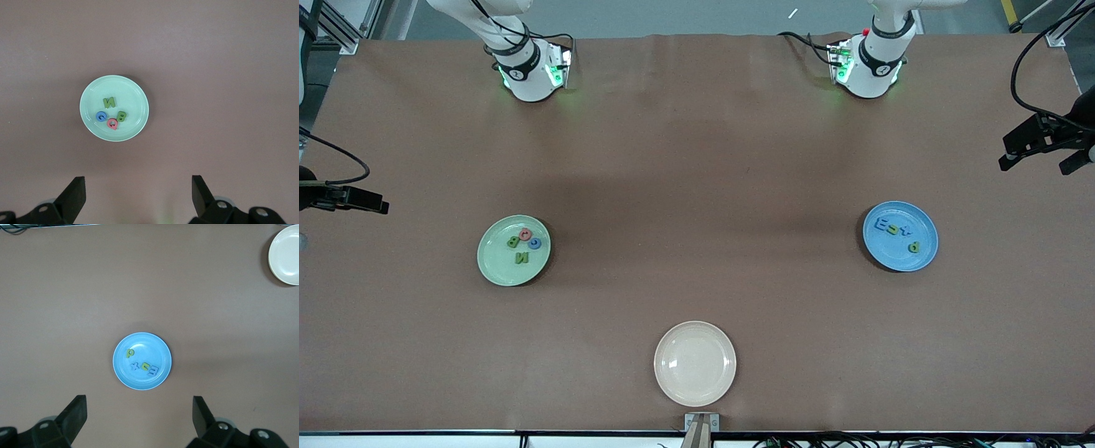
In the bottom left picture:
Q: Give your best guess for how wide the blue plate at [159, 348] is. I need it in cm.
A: 20.0 centimetres.
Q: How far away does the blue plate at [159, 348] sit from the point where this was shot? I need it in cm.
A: 63.1 centimetres.
